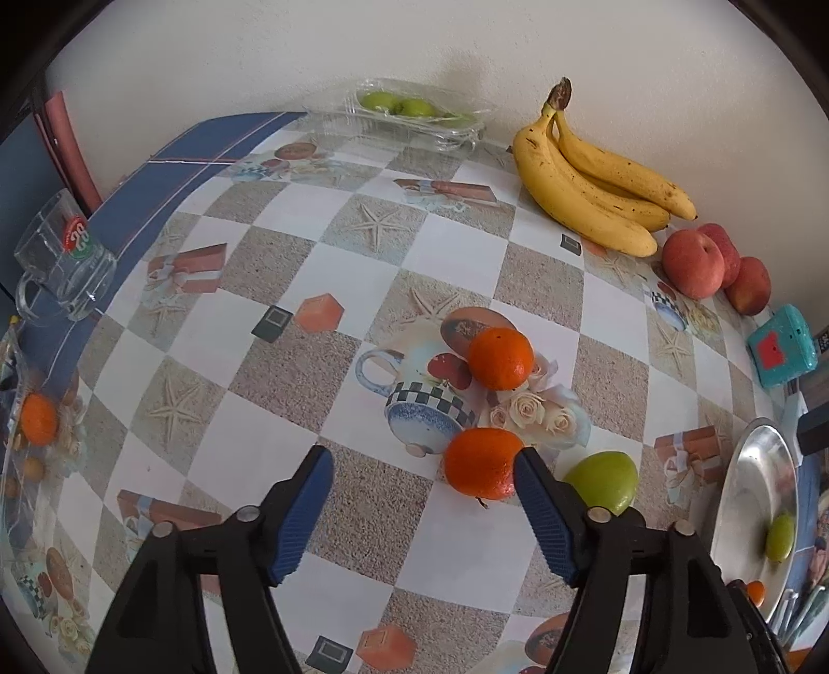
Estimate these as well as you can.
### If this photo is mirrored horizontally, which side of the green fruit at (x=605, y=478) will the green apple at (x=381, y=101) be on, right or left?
Right

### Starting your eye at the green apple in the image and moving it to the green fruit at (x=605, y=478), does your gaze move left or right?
Right

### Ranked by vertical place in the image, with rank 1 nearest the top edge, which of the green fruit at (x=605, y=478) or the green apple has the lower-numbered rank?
The green apple

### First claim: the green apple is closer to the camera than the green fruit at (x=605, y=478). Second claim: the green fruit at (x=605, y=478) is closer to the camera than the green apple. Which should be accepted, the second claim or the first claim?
The second claim

